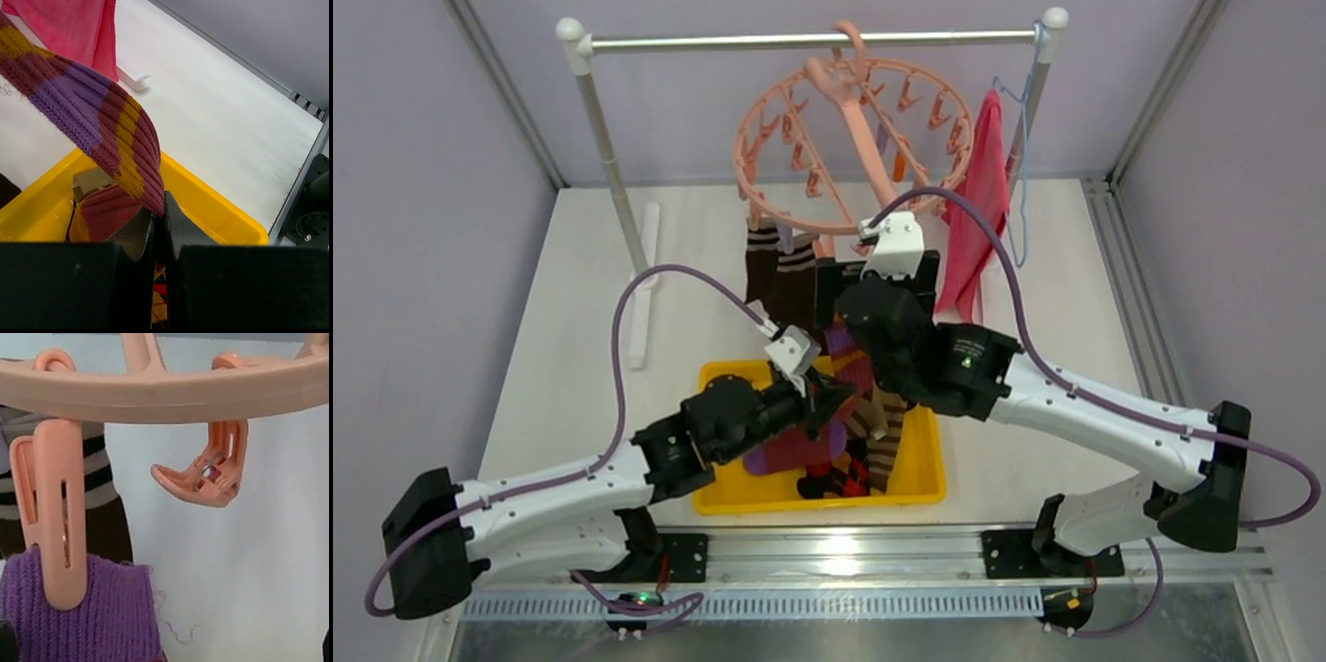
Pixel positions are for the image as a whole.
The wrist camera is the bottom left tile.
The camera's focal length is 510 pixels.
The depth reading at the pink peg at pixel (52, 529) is 0.139 m.
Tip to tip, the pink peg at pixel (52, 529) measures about 0.051 m.
